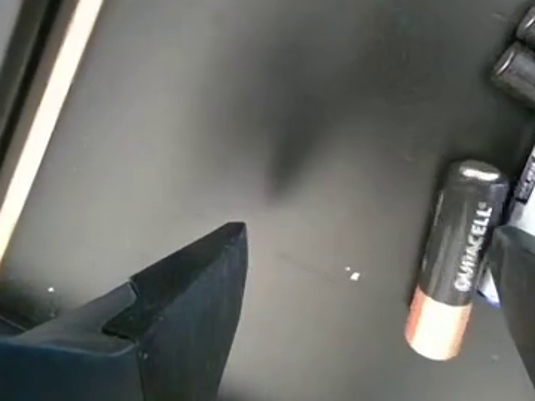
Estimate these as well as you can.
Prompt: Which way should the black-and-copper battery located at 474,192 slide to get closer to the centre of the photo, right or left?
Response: Left.

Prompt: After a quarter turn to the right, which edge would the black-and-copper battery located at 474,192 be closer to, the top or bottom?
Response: Bottom.

